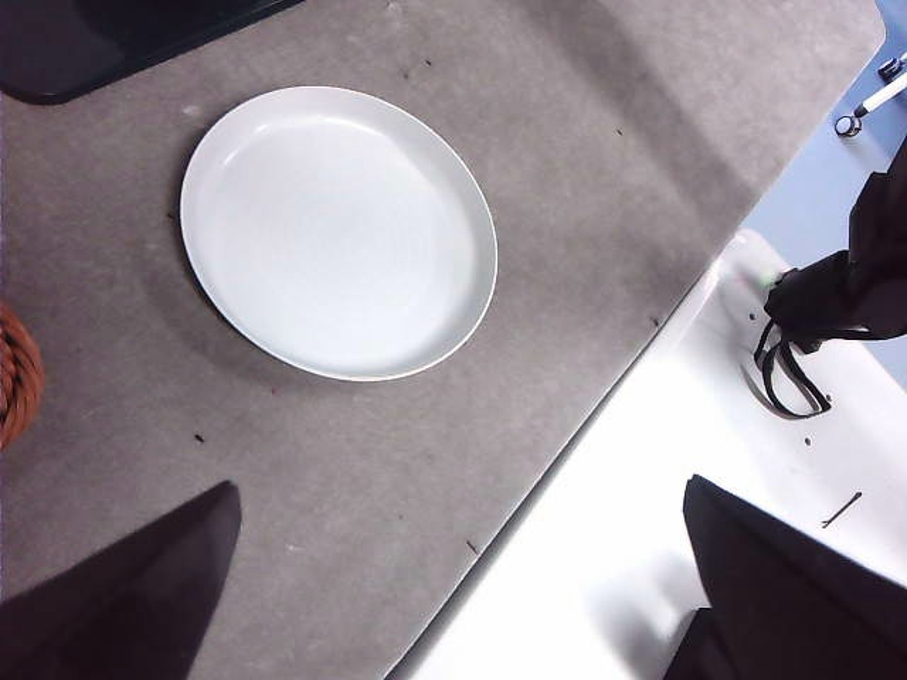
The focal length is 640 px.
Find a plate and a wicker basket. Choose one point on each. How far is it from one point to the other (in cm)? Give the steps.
Plate: pixel (337, 227), depth ≈ 39.1 cm
Wicker basket: pixel (20, 354), depth ≈ 25.2 cm
Offset in the image plane ≈ 12.2 cm
Depth offset = 39.1 − 25.2 = 13.9 cm
Distance = √(offset in the image plane² + depth offset²) = √(12.2² + 13.9²) = 18.5 cm
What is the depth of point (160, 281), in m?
0.341
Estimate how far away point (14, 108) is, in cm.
33.6
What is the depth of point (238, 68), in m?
0.399
